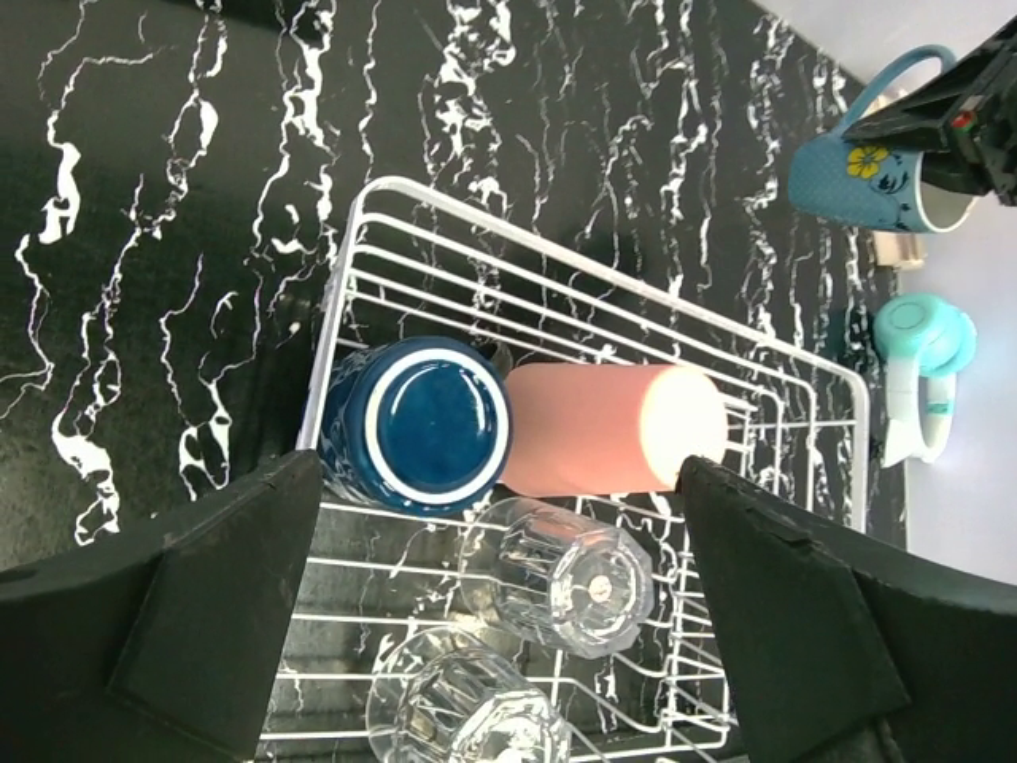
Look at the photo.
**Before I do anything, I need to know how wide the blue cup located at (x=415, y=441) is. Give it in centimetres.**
8.7 cm

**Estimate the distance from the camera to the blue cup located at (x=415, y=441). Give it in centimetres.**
27.6 cm

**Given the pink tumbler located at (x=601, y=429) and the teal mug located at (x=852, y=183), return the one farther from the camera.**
the teal mug

